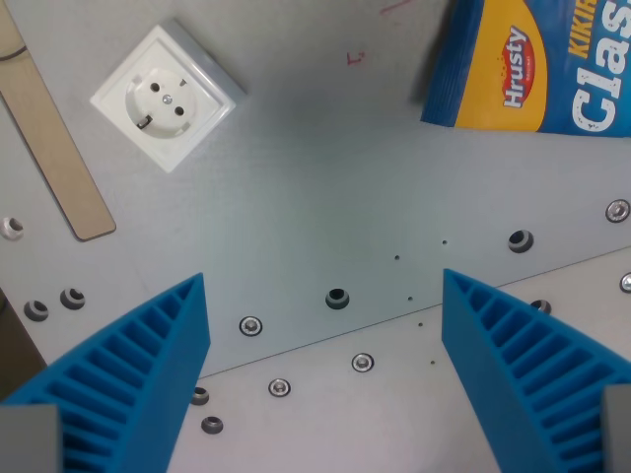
Checking: how far is the spot at <585, 222> from my camera right now in centimeters? Number only. Answer: 37
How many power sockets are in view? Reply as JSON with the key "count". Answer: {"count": 1}
Say whether the spot at <376, 321> sits closer to the lens than the spot at <143, 143> does. Answer: Nope
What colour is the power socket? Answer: White
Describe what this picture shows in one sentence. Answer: A gripper with two blue fingers is held above a pale grey surface dotted with holes and screws, on which lie a white wall socket, a flat brown strip and a blue and yellow snack packet.
